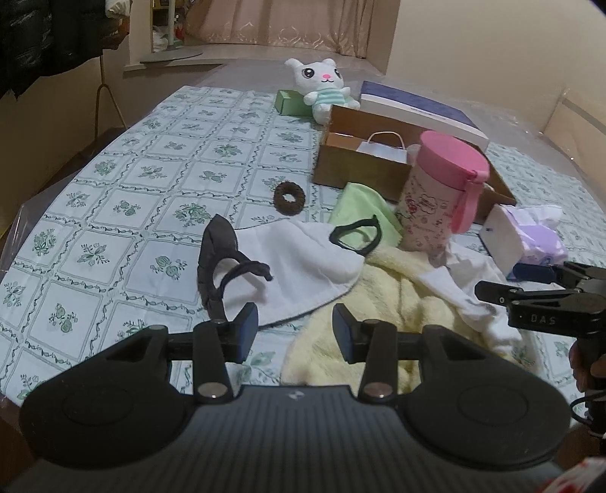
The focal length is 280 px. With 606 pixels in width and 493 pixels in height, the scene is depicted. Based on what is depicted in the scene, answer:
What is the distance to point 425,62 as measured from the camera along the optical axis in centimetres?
116.1

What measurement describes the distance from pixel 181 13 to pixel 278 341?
235.5cm

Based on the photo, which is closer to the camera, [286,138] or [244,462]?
[244,462]

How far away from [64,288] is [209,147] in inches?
13.09

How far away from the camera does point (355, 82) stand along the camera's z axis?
2.930ft

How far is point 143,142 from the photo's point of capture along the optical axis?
452mm

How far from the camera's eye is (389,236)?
34.0 centimetres

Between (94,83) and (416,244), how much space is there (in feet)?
5.342

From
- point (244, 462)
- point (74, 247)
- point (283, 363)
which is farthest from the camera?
point (74, 247)

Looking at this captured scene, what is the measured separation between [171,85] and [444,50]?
1.505 m

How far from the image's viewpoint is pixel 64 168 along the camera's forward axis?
1.099 m

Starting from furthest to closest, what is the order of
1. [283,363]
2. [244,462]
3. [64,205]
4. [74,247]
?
[64,205] → [74,247] → [283,363] → [244,462]

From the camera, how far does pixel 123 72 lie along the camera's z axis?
48.27 inches

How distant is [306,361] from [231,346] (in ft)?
0.502

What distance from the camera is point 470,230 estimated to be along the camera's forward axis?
39.0cm

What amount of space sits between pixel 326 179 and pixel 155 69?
4.818 feet

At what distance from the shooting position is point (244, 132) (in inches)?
20.35

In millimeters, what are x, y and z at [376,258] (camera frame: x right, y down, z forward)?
(89, 20, 302)

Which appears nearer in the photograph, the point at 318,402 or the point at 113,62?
the point at 318,402

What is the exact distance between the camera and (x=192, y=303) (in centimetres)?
25.2

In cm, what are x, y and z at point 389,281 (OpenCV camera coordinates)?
(10.2, 4.5, 29.3)

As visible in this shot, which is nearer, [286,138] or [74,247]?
[74,247]

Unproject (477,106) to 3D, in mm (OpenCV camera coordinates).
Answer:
(964, -710, 1149)
